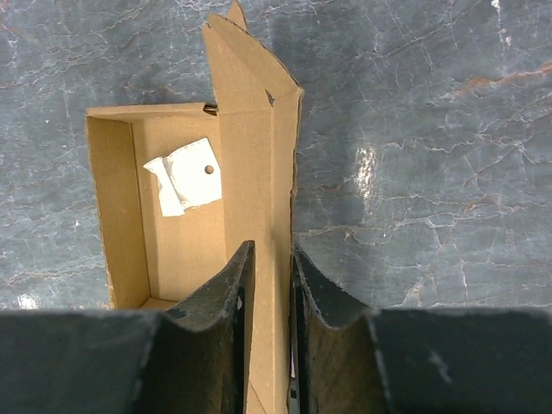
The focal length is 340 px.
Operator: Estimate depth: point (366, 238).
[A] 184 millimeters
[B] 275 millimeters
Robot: B
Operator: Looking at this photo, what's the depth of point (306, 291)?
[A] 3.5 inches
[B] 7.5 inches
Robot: A
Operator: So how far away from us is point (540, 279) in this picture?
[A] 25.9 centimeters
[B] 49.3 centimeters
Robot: A
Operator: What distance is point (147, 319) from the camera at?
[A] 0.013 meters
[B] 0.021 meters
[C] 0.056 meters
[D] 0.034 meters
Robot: D
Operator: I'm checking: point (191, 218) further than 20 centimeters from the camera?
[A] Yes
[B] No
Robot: A
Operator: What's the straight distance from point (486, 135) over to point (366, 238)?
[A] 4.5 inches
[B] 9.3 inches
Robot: A
